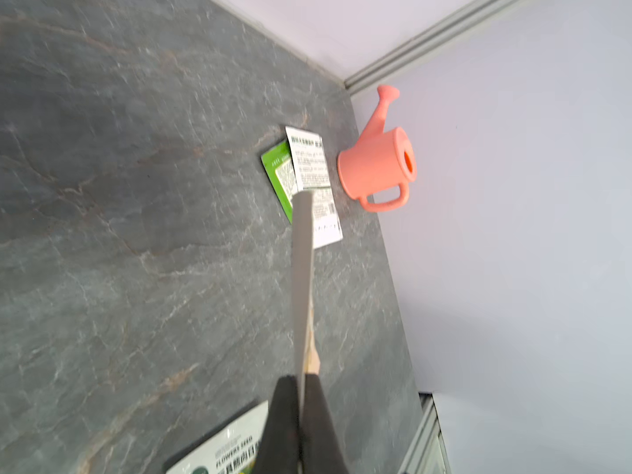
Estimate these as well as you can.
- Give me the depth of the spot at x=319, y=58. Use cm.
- 61.7 centimetres
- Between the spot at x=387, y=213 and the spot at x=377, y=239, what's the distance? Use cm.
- 10.5 centimetres
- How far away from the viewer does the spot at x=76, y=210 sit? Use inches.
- 8.1 inches
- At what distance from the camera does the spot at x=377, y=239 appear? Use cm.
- 66.3 centimetres
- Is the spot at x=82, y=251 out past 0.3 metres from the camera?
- no
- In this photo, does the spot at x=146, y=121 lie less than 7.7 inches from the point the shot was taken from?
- no
